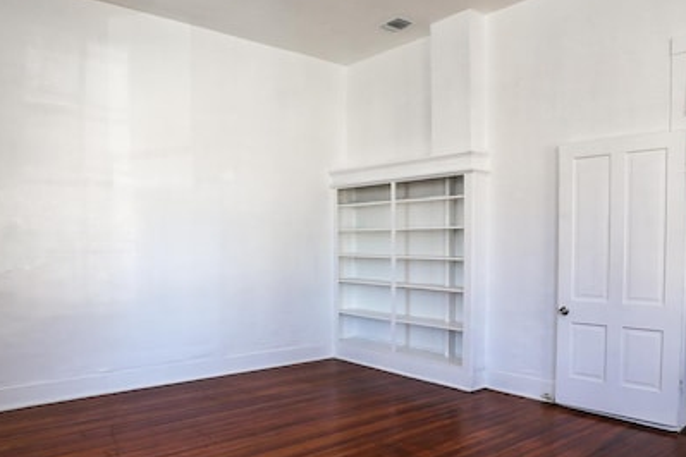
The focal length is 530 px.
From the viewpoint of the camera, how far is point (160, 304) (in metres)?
5.22

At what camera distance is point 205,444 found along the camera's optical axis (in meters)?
3.62

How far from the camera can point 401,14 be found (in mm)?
5357

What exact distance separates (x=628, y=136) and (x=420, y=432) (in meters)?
2.81

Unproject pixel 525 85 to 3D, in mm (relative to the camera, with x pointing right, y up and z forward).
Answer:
(1698, 1323, 4986)

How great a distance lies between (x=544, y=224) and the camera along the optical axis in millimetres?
4785

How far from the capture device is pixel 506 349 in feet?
16.3

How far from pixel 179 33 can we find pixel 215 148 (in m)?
1.18

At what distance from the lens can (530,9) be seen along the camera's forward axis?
497 centimetres

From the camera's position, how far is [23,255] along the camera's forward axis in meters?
4.49

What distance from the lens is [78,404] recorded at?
14.9ft

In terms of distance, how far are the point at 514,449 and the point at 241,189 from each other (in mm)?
3851

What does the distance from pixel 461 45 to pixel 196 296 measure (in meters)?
3.68

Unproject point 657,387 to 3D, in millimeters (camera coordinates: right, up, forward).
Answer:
(2401, -1219, 3910)

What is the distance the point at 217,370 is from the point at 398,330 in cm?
211

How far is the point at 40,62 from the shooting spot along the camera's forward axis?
4676 millimetres

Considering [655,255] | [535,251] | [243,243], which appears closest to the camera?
[655,255]

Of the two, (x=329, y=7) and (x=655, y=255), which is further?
(x=329, y=7)

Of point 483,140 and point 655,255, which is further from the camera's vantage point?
point 483,140

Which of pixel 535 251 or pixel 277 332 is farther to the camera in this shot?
pixel 277 332

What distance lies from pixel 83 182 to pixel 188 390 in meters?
2.17

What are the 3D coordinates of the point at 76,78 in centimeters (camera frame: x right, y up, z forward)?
(-240, 134, 485)

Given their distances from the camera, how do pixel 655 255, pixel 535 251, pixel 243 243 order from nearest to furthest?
pixel 655 255, pixel 535 251, pixel 243 243
